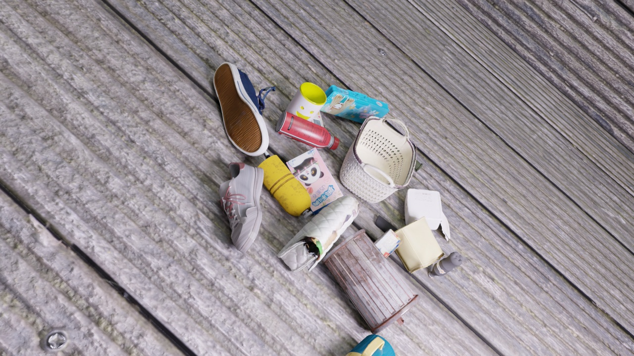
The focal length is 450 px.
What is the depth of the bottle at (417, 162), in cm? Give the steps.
Endpoints: (372, 131), (420, 169)
Physical size ≈ 18.8 cm
Size in pixels = √((420 − 372)² + (169 − 131)²) = 61 px
Depth = focal length × physical size ÷ size in pixels = 450 × 18.8 ÷ 61 = 138.7 cm
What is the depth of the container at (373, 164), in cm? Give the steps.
Endpoints: (402, 121), (361, 198)
Physical size ≈ 24.3 cm
Size in pixels = √((402 − 361)² + (198 − 121)²) = 87 px
Depth = focal length × physical size ÷ size in pixels = 450 × 24.3 ÷ 87 = 125.7 cm
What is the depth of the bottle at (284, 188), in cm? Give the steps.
Endpoints: (263, 161), (305, 211)
Physical size ≈ 15.7 cm
Size in pixels = √((305 − 263)² + (211 − 161)²) = 65 px
Depth = focal length × physical size ÷ size in pixels = 450 × 15.7 ÷ 65 = 108.7 cm
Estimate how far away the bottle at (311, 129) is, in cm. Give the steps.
Endpoints: (278, 120), (338, 145)
Physical size ≈ 17.9 cm
Size in pixels = √((338 − 278)² + (145 − 120)²) = 65 px
Depth = focal length × physical size ÷ size in pixels = 450 × 17.9 ÷ 65 = 123.9 cm
